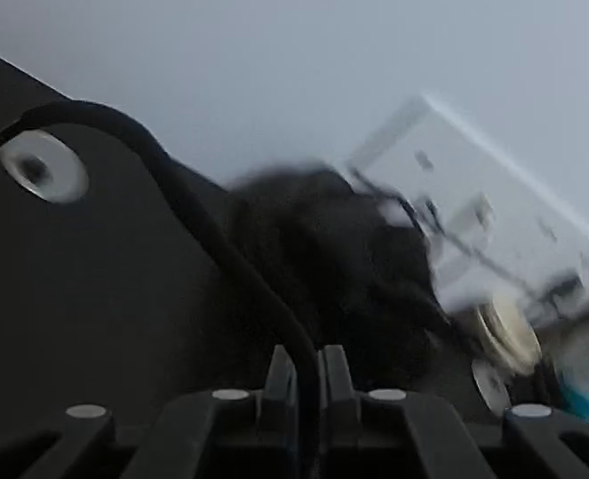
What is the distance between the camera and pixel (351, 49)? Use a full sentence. Relative to the camera, pixel (351, 49) sits at a depth of 49.5cm.
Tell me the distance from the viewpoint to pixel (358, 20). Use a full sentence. The photo places pixel (358, 20) at a depth of 47.9cm.
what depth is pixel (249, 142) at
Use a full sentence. In camera coordinates, pixel (249, 142) has a depth of 53.8cm.
